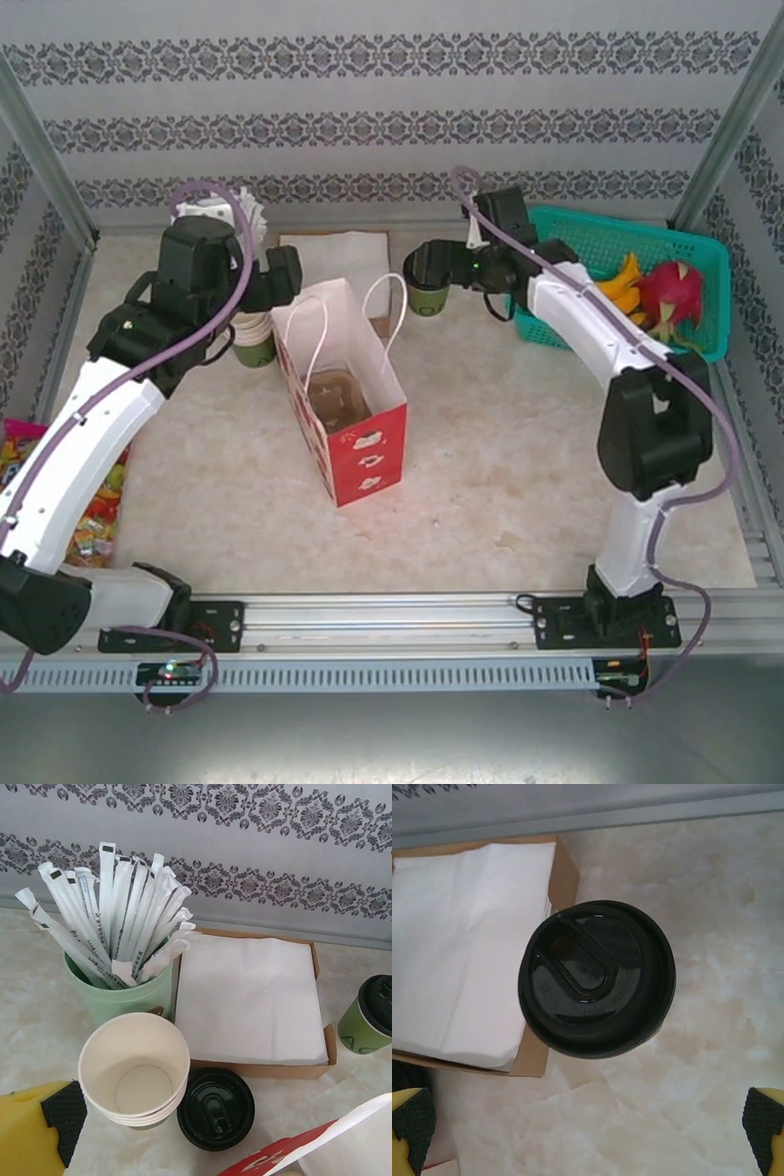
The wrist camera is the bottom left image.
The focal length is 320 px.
Q1. How far laterally do the gripper fingers have to travel to be aligned with the loose black lid seen at <216, 1108>? Report lengths in inches. Number only. Use signs: + is right.
A1. -1.2

Q2. Relative to the gripper, is the cup seen at <384, 1015> on the left?
A2. No

Q3. What's the tool-frame vertical offset between the gripper's line and the loose black lid seen at <216, 1108>? Report lengths in inches. Number only. Use signs: + is up.
A3. -9.1

